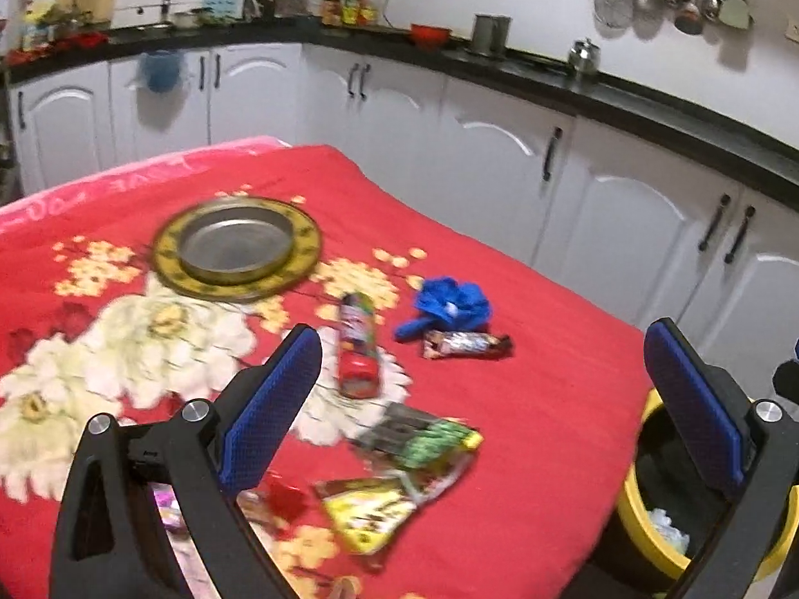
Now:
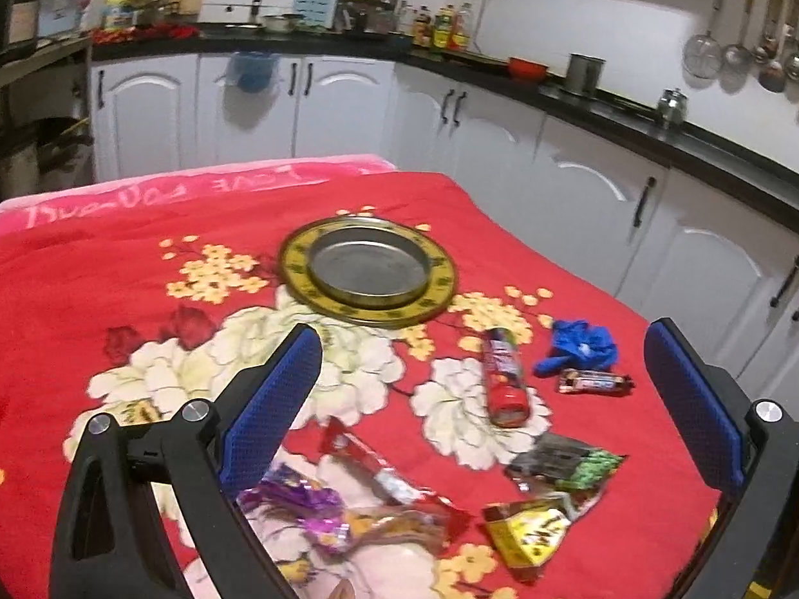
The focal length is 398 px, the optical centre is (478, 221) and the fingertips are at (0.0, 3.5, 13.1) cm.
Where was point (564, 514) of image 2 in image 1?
[406, 496]
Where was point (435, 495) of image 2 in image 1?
[270, 473]
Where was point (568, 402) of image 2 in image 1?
[433, 368]
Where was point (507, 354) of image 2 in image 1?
[356, 320]
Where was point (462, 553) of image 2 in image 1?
[300, 536]
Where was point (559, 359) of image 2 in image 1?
[420, 321]
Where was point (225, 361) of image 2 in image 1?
[95, 349]
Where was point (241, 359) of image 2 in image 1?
[108, 346]
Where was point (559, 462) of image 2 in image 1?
[396, 437]
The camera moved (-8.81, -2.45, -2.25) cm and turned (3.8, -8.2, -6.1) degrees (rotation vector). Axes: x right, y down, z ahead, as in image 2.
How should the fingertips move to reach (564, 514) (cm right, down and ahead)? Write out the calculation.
In image 1: (406, 496)
Lens distortion: too large to triangulate
Depth ~ 20.3 cm
Right of the camera ~ 5.6 cm
Down from the camera ~ 19.2 cm
Offset = (right, down, depth) - fingertips = (5.6, 19.2, 20.3) - (0.0, 3.5, 13.1) = (5.6, 15.7, 7.2) cm
Would closing now pinch that exact spot? no
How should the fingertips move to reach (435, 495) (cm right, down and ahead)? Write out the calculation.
In image 1: (270, 473)
Lens distortion: too large to triangulate
Depth ~ 20.0 cm
Right of the camera ~ -2.6 cm
Down from the camera ~ 16.8 cm
Offset = (right, down, depth) - fingertips = (-2.6, 16.8, 20.0) - (0.0, 3.5, 13.1) = (-2.6, 13.3, 6.9) cm
Would closing now pinch that exact spot? no
